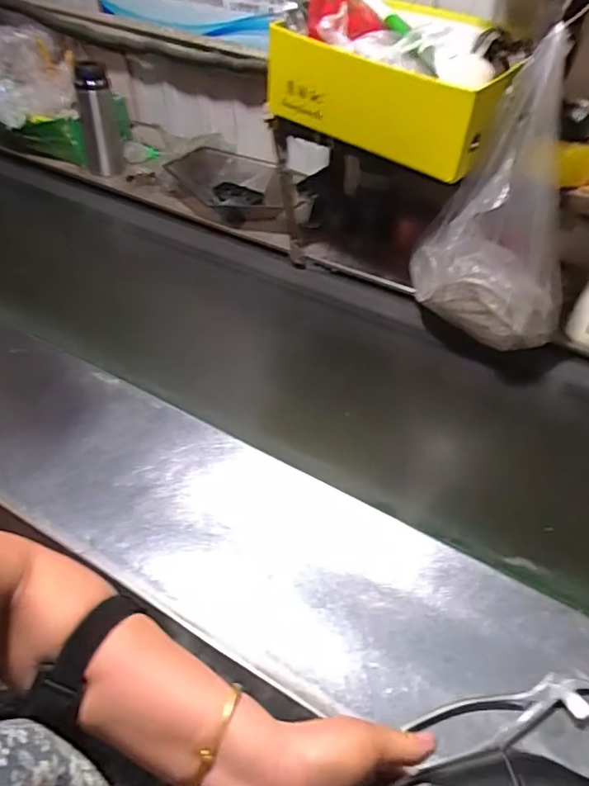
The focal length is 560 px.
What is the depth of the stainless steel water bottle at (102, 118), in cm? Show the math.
Endpoints: (90, 60), (109, 176)
Physical size: about 25.6 cm
Size in the image = sqrt((109 - 90)^2 + (176 - 60)^2) = 118 px
Depth = focal length * physical size / size in the image = 560 * 25.6 / 118 = 121.5 cm
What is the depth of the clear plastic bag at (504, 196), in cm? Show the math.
Endpoints: (553, 26), (545, 344)
Physical size: about 43.8 cm
Size in the image = sqrt((553 - 545)^2 + (344 - 26)^2) = 318 px
Depth = focal length * physical size / size in the image = 560 * 43.8 / 318 = 77.1 cm
